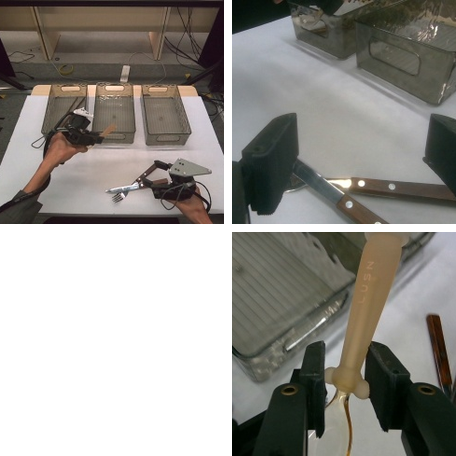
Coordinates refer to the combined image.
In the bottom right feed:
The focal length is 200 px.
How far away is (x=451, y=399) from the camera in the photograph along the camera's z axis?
24.1 centimetres

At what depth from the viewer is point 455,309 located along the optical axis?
12.40 inches

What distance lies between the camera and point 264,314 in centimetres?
22.8

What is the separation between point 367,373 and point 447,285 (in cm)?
30.5

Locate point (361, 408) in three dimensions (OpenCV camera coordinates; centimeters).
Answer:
(1.8, 6.9, 21.7)

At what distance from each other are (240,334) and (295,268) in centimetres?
11.7

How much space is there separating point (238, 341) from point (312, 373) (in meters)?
0.169

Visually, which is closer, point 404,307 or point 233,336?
point 233,336

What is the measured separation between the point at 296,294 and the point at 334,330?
0.217 ft

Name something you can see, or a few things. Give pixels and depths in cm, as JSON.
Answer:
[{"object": "spoon", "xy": [367, 302], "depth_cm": 8.9}]

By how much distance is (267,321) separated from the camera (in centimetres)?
22.5

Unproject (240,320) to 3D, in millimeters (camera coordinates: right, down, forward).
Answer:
(-116, -27, 217)

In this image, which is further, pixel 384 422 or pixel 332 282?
pixel 332 282

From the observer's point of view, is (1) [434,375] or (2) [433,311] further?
(2) [433,311]

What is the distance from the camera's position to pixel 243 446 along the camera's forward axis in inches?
2.30

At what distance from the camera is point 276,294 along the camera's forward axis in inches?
9.54

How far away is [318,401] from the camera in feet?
0.238

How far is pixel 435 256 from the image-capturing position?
1.171 feet
